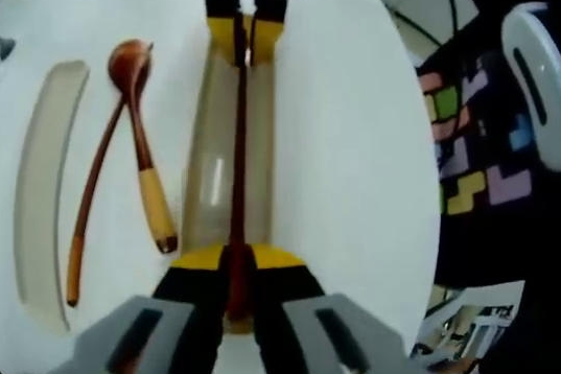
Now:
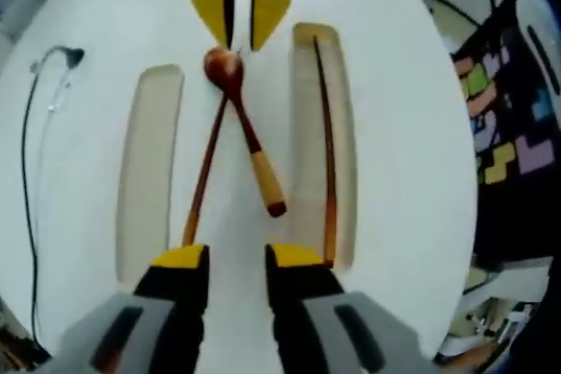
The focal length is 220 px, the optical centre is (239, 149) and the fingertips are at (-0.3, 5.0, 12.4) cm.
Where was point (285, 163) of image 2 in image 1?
[181, 180]
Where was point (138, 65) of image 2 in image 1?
[52, 59]
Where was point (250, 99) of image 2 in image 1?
[150, 103]
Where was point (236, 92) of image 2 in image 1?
[136, 94]
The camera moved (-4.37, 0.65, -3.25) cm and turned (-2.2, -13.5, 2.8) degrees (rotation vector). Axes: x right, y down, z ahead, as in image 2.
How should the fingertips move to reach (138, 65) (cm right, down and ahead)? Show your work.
In image 1: (52, 59)
Lens distortion: too large to triangulate
Depth ≈ 23.7 cm
Right of the camera ≈ -12.5 cm
Down from the camera ≈ -10.4 cm
Offset = (right, down, depth) - fingertips = (-12.5, -10.4, 23.7) - (-0.3, 5.0, 12.4) = (-12.2, -15.4, 11.3) cm
Between the fingers? no
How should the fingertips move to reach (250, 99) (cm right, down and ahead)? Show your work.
In image 1: (150, 103)
Lens distortion: too large to triangulate
Depth ≈ 20.5 cm
Right of the camera = (x - centre x) * depth / focal length = (250 - 239) * 20.5 / 220 = 1.0 cm
Down from the camera = (y - centre y) * depth / focal length = (99 - 149) * 20.5 / 220 = -4.7 cm
Offset = (right, down, depth) - fingertips = (1.0, -4.7, 20.5) - (-0.3, 5.0, 12.4) = (1.3, -9.7, 8.1) cm
Between the fingers? no
